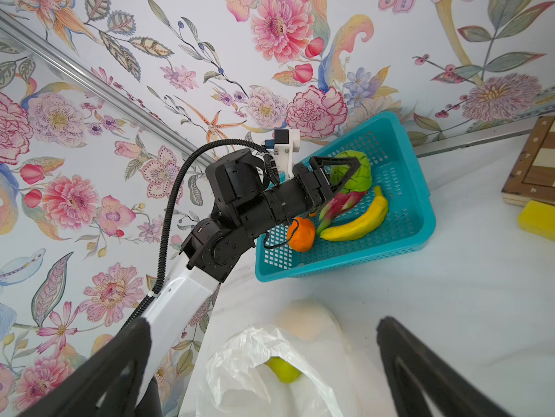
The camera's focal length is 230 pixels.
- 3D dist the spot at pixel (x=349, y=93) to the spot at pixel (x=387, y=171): 17.6cm
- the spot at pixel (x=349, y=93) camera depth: 46.9cm
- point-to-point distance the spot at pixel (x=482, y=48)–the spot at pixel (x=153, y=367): 60.5cm
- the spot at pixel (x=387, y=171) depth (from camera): 52.0cm
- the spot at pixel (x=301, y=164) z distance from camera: 35.3cm
